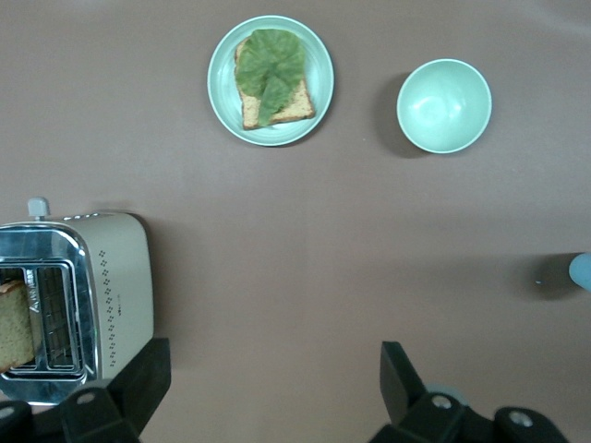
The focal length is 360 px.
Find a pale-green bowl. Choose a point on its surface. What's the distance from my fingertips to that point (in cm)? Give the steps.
Where the fingertips would meet: pixel (275, 360), depth ≈ 16.4 cm
Pale-green bowl: pixel (444, 108), depth ≈ 56.0 cm
Ahead = object depth − fingertip depth = 56.0 − 16.4 = 39.6 cm
Right of the fingertips ≈ 24.1 cm
Down from the fingertips ≈ -24.7 cm
Total distance = √(ahead² + right² + down²) = √(39.6² + 24.1² + (-24.7)²) = 52.5 cm
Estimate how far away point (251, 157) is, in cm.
60.0
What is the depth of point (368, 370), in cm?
63.2
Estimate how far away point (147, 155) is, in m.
0.610
